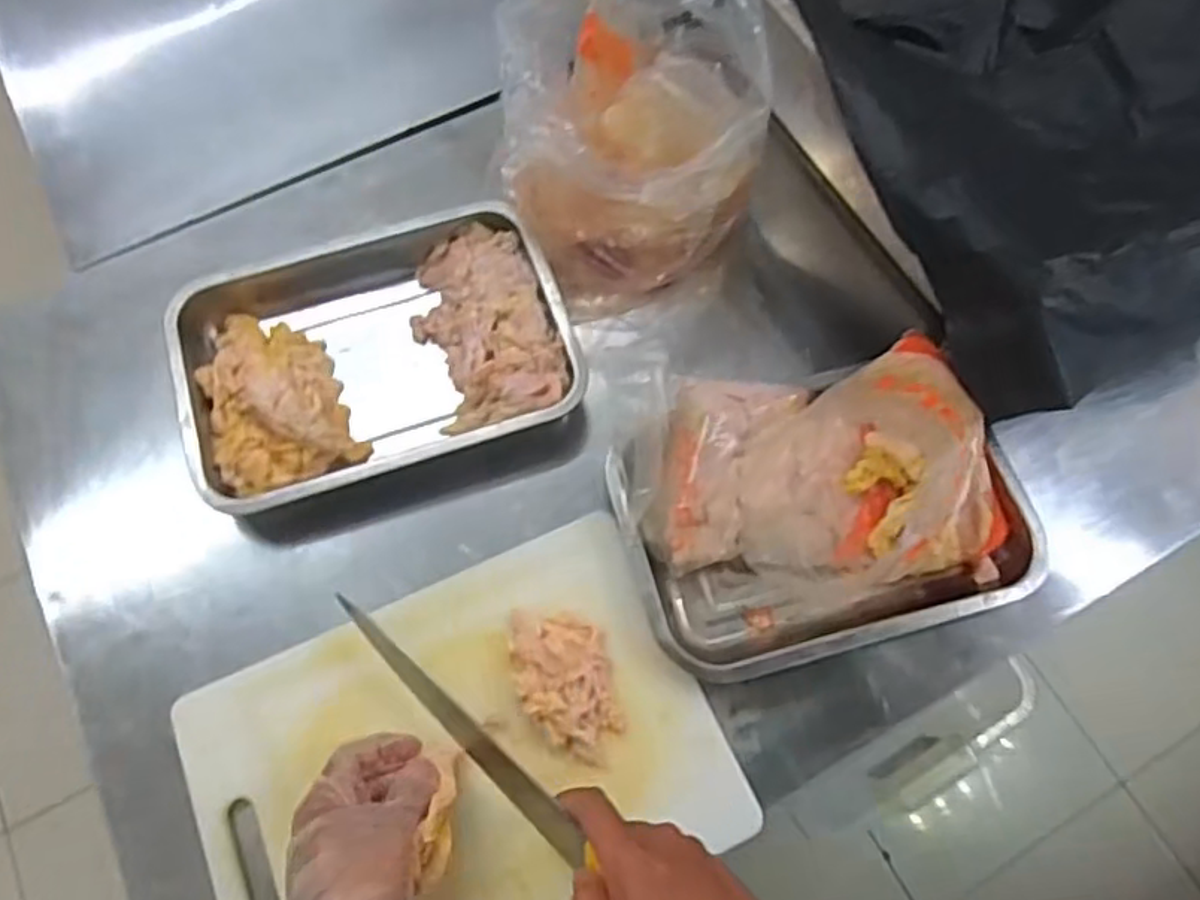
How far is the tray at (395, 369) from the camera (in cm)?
70.0
